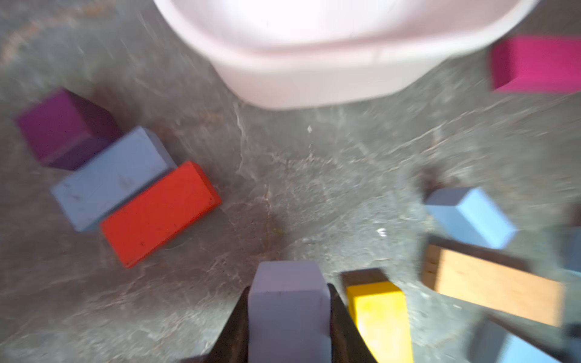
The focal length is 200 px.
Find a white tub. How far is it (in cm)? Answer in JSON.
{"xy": [388, 46], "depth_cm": 7.5}
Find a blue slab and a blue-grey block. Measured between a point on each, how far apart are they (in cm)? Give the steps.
Blue slab: at (471, 218), depth ≈ 11.0 cm
Blue-grey block: at (122, 170), depth ≈ 11.8 cm
Offset across the image ≈ 19.6 cm
Depth offset = 11.8 − 11.0 = 0.8 cm
Distance = √(offset across the image² + depth offset²) = √(19.6² + 0.8²) = 19.6 cm
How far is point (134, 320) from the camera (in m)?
0.125
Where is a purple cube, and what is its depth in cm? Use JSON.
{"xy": [67, 127], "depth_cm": 10.5}
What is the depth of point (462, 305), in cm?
13.3
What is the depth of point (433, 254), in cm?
12.8
